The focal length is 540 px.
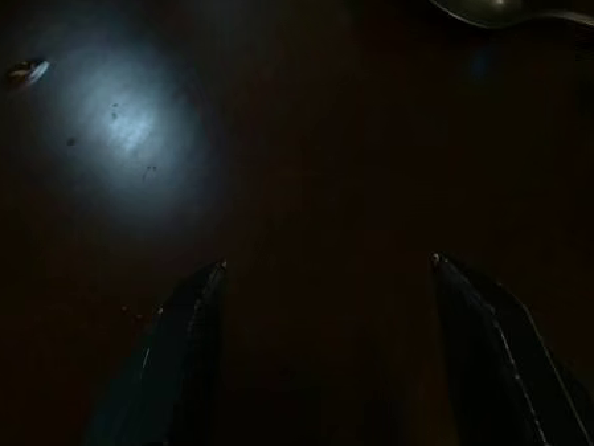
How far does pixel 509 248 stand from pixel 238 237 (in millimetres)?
83

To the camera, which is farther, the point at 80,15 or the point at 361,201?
the point at 80,15

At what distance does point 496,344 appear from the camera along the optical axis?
7.9 cm

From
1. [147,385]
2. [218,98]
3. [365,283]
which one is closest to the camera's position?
[147,385]

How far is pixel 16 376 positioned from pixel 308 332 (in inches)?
3.40

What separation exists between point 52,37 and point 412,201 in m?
0.196

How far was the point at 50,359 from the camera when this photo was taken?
0.515 feet

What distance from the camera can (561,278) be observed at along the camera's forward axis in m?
0.154

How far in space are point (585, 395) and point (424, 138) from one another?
13.0cm

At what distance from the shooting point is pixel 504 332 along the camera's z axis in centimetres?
8.0

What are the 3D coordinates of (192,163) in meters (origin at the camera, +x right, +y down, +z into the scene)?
(-0.038, -0.022, 0.196)

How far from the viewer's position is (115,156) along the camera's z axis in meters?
0.203

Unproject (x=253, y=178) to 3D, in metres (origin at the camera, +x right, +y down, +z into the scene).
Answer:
(-0.015, -0.016, 0.189)

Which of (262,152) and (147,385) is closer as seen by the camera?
(147,385)

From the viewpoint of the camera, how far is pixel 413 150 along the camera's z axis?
0.189 meters

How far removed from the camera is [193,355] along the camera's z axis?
0.081 m

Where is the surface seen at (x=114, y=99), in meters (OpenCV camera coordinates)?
(-0.077, -0.052, 0.223)

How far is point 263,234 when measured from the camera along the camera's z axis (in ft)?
0.573

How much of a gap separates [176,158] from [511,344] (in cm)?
14.8

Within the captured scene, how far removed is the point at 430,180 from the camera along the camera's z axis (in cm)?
18.0

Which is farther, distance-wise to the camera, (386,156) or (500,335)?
(386,156)

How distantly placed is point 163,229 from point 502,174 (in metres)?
0.113

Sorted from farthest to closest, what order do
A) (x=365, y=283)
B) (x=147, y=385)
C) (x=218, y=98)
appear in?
(x=218, y=98) > (x=365, y=283) > (x=147, y=385)
